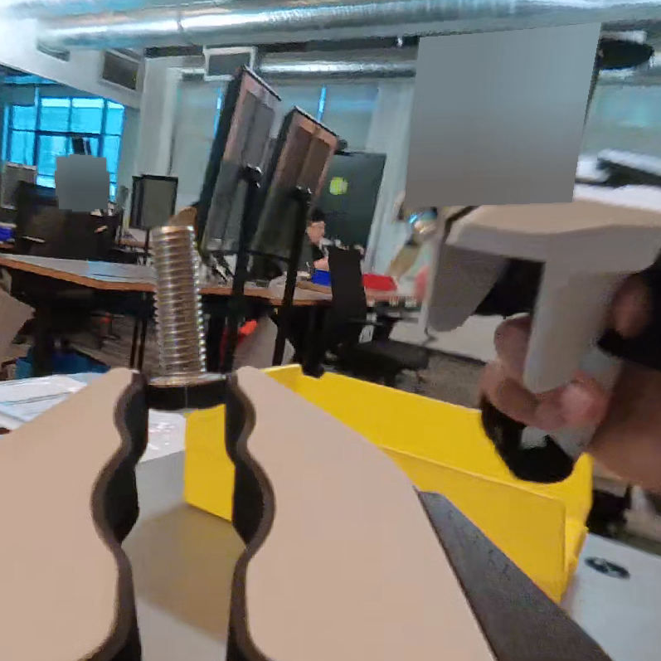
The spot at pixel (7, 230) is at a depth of 4650 millimeters.
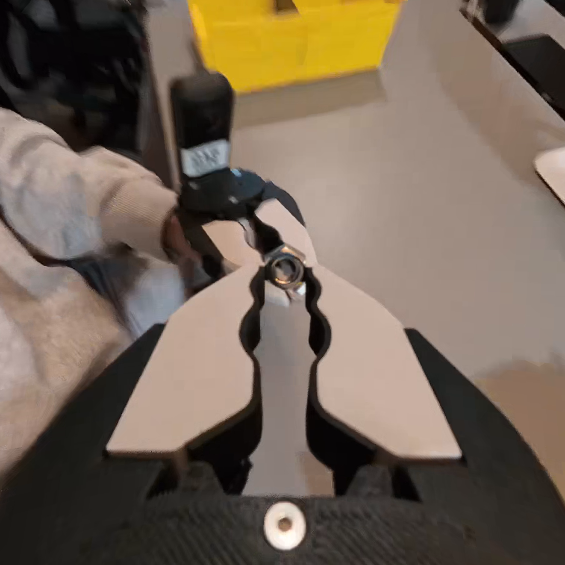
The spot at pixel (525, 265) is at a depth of 401 millimeters.
